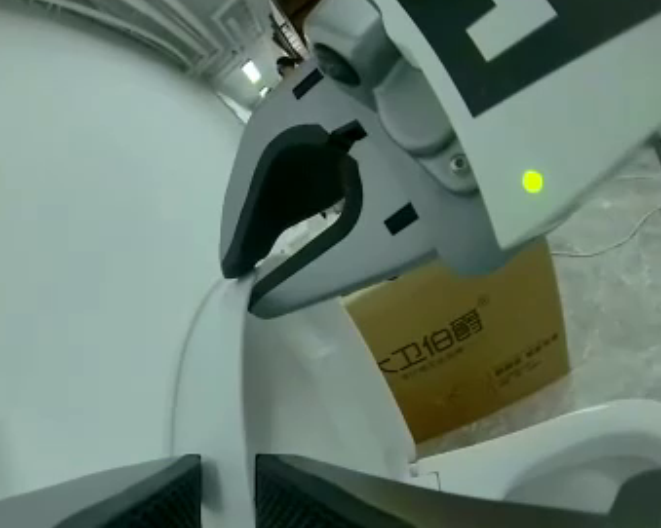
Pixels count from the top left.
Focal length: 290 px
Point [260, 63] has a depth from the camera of four hundred eighteen centimetres.
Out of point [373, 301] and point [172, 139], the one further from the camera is point [172, 139].
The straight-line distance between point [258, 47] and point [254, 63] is twenty-nine centimetres.
